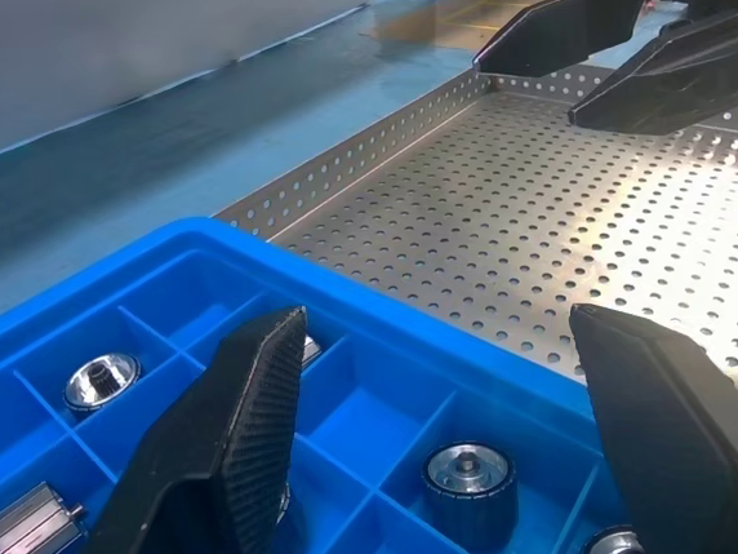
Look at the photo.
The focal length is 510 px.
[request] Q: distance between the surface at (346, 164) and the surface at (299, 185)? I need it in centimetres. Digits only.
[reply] 5
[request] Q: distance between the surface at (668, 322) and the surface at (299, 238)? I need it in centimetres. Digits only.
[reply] 24
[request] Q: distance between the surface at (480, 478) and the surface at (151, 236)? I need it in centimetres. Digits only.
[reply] 20
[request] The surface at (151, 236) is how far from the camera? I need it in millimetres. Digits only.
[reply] 270
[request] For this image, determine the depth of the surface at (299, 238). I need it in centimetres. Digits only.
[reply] 36
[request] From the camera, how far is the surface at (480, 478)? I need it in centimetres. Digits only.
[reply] 18
